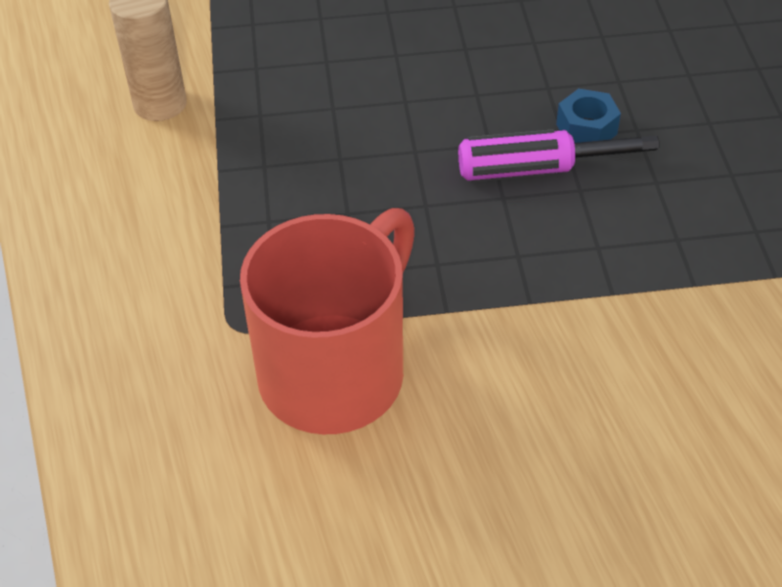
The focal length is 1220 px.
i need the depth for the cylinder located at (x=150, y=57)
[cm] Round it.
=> About 71 centimeters
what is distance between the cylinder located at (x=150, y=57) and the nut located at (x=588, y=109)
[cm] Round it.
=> About 26 centimeters
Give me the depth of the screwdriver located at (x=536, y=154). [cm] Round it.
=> About 69 centimeters
